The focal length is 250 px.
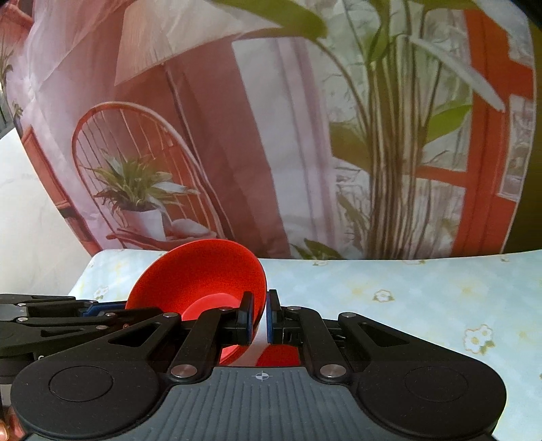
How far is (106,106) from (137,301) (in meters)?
0.388

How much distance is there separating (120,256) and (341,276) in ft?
1.525

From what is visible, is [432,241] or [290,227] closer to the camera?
[432,241]

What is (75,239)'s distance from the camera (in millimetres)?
896

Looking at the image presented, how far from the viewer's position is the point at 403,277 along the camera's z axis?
29.5cm

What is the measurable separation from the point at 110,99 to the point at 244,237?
36.7 cm

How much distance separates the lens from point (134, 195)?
0.496m

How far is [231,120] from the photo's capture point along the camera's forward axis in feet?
1.047

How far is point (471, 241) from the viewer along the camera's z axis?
0.938 feet

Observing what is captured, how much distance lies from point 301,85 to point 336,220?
0.678 ft

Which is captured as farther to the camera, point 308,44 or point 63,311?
point 308,44

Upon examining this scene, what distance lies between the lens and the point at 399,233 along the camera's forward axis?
0.342 metres

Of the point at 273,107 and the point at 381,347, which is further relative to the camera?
the point at 273,107

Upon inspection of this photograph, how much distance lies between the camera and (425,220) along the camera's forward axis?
0.305 meters

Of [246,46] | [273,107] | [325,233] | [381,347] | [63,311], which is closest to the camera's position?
[381,347]

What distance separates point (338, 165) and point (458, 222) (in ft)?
0.649

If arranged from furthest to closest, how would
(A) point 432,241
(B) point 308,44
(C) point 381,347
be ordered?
(A) point 432,241 > (B) point 308,44 > (C) point 381,347

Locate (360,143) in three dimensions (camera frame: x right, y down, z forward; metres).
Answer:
(0.124, -0.115, 0.282)

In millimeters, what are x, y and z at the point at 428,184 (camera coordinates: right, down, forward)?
(218, -68, 272)

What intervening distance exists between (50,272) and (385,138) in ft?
4.092

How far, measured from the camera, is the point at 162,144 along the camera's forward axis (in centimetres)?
38.2

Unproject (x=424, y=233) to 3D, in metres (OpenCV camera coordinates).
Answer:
(0.242, -0.003, 0.318)

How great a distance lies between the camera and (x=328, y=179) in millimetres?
335
